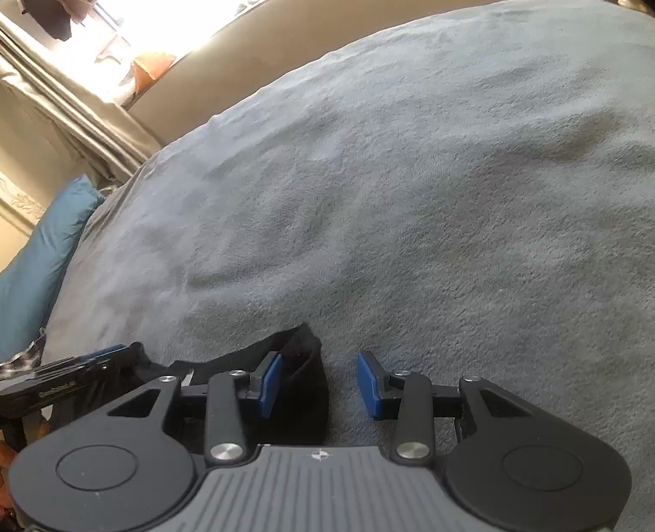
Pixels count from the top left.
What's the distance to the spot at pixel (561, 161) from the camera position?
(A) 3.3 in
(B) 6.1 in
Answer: B
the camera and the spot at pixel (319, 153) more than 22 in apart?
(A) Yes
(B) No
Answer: B
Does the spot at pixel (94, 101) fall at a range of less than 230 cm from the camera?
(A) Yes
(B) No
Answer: A
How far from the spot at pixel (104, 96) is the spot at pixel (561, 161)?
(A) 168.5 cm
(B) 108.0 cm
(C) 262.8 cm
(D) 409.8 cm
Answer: A
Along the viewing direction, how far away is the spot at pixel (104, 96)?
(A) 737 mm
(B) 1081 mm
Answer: B
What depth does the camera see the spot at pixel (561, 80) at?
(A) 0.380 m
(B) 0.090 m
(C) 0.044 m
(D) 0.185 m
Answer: D
